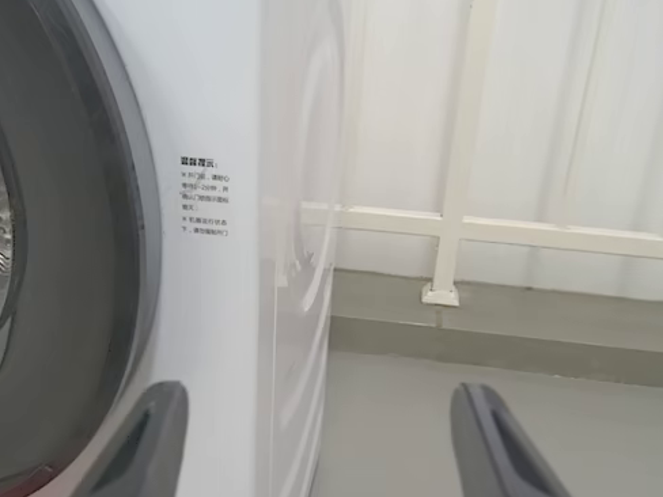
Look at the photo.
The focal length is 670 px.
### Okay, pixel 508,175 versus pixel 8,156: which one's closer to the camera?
pixel 8,156

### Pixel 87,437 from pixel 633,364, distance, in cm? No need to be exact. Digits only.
105

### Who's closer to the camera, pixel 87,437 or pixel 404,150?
pixel 87,437

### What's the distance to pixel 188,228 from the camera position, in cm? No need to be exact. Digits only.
39

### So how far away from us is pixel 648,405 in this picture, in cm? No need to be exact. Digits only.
113

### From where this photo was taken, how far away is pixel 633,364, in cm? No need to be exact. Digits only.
120

